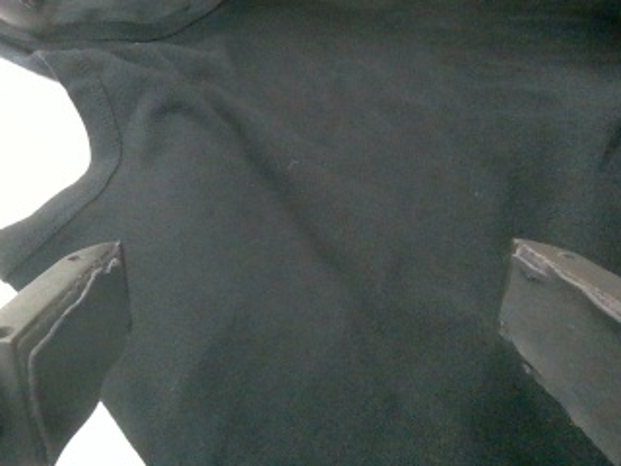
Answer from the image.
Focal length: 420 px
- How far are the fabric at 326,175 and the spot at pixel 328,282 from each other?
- 5.1 cm.
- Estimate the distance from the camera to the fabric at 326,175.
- 18.3 cm.
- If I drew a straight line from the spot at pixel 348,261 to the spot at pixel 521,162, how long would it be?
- 9.2 cm.
